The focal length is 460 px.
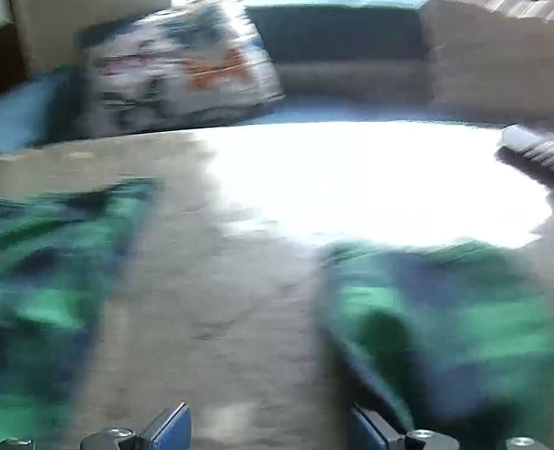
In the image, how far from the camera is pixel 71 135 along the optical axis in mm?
1523

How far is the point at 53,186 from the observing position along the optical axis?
1.257 ft

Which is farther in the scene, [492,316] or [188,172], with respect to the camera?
[188,172]

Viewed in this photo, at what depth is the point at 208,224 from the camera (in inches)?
11.78

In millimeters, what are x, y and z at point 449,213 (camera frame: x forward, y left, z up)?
(292, -115, 11)

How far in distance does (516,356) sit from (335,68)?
161.1 cm

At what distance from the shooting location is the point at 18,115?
1.362 m

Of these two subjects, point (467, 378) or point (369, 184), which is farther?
point (369, 184)

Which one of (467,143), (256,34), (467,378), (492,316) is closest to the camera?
(467,378)

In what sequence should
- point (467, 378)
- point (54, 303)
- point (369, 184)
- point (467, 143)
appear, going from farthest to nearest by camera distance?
point (467, 143) > point (369, 184) > point (54, 303) > point (467, 378)

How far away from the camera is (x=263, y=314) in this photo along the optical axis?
223mm

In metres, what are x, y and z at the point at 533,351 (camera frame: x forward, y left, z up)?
(0.168, -0.110, -0.050)

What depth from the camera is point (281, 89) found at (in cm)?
168.2

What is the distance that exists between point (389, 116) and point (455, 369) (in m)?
1.374

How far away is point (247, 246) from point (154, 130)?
1.264 metres

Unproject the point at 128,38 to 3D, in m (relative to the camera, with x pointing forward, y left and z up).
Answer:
(1.509, 0.527, 0.696)

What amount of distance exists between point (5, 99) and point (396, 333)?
1.705 meters

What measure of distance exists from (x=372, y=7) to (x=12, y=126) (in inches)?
51.66

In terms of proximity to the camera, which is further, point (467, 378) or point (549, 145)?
point (549, 145)

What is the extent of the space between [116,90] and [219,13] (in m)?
0.442

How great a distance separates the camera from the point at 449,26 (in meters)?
1.435

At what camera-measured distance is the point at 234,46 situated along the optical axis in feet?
4.847

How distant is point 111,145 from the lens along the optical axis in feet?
1.477
